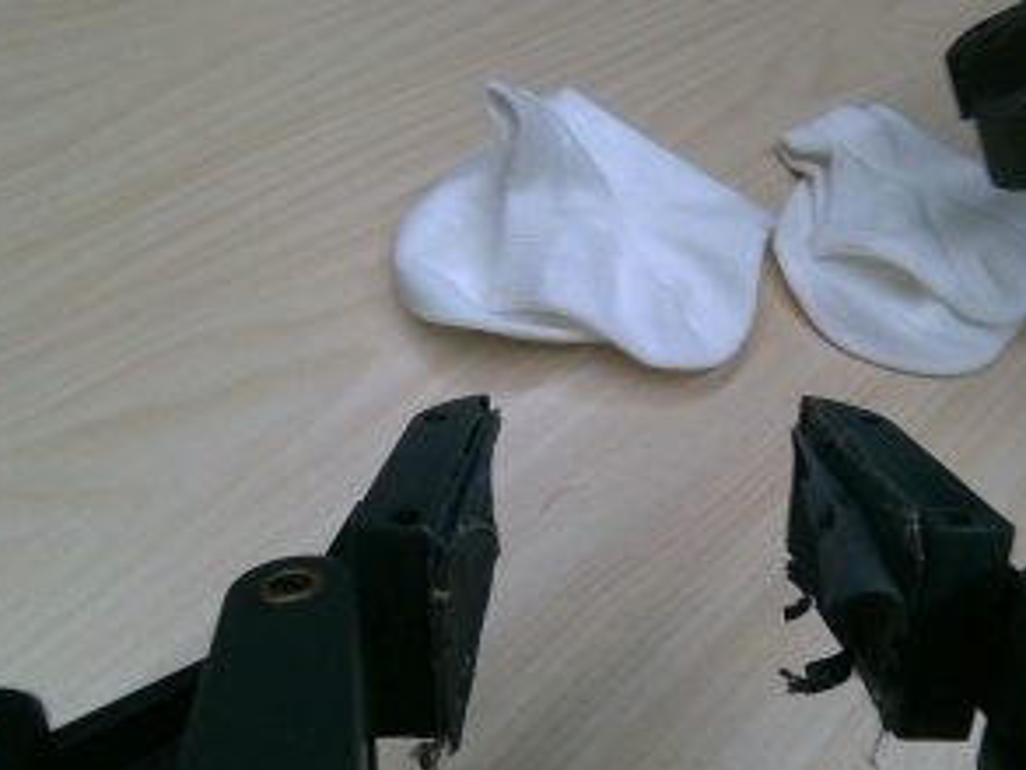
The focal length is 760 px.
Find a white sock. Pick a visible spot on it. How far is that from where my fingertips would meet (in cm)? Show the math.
Where the fingertips would meet: at (646, 470), depth ≈ 11.4 cm
White sock: at (919, 253), depth ≈ 21.8 cm
Forward = object depth − fingertip depth = 21.8 − 11.4 = 10.4 cm
Right of the fingertips ≈ 8.8 cm
Down from the fingertips ≈ -5.6 cm
Total distance = √(forward² + right² + down²) = √(10.4² + 8.8² + (-5.6)²) = 14.7 cm
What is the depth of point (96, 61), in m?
0.236
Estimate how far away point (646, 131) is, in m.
0.255
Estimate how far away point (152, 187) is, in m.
0.207
